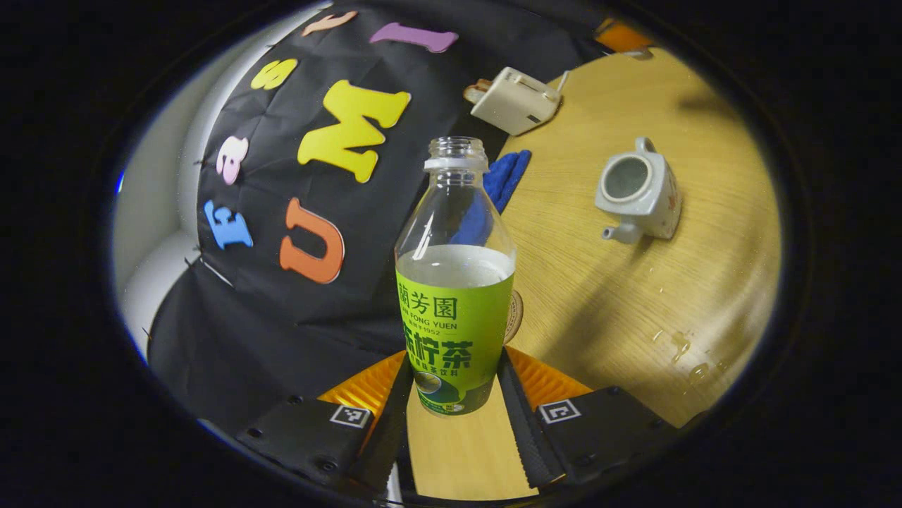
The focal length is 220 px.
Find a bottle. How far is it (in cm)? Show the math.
Pixel: (455, 251)
Edge pixels: (396, 275), (512, 275)
Size in pixels = 512 − 396 = 116 px
Actual size ≈ 5.0 cm
Depth = focal length × actual size ÷ size in pixels = 220 × 5.0 ÷ 116 = 9.5 cm
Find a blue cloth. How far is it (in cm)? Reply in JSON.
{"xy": [502, 177], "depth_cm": 42.5}
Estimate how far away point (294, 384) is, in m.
0.551
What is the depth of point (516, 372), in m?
0.100
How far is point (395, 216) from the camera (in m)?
0.630
